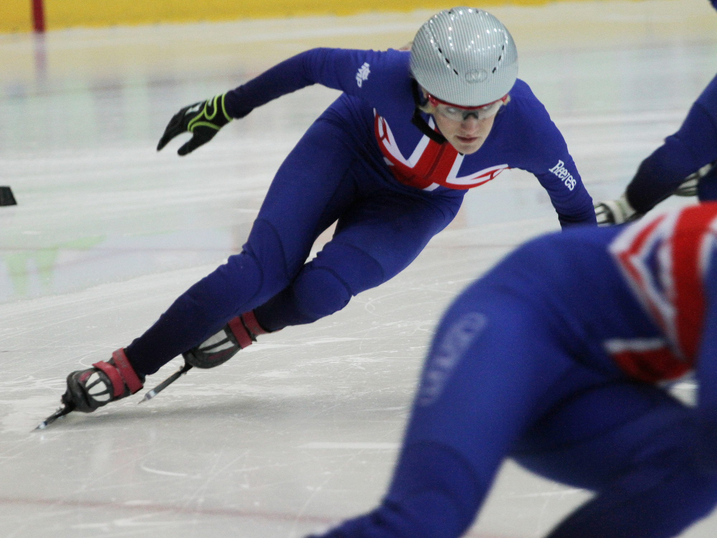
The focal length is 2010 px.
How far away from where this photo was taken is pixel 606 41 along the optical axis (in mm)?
22766

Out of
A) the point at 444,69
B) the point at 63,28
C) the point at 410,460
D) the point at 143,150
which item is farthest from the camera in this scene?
the point at 63,28

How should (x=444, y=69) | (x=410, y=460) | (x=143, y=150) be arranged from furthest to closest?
(x=143, y=150) → (x=444, y=69) → (x=410, y=460)

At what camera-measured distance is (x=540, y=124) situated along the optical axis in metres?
4.78

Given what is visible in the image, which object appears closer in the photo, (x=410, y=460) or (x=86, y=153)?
(x=410, y=460)

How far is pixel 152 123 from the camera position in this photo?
544 inches

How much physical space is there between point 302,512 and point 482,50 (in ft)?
3.84

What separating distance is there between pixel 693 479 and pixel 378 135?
9.11ft

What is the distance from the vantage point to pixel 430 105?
457 centimetres

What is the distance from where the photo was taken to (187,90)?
651 inches

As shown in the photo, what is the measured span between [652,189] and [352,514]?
11.3ft

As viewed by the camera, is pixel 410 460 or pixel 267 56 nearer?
pixel 410 460

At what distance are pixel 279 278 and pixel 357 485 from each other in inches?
33.4

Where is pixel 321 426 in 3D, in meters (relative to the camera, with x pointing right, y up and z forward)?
(-0.09, -0.37, 4.69)

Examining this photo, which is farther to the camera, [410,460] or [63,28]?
[63,28]

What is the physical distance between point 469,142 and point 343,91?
72 centimetres

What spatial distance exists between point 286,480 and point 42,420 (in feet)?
3.15

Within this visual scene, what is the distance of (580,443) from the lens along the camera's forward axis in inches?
103

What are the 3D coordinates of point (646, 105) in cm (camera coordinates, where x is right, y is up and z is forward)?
(198, 112, 1379)

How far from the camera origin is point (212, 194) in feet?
32.3

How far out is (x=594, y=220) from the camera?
501 cm

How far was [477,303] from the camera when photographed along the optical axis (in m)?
2.48

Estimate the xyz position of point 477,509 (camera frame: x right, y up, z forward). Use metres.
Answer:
(0.14, -0.28, 2.33)
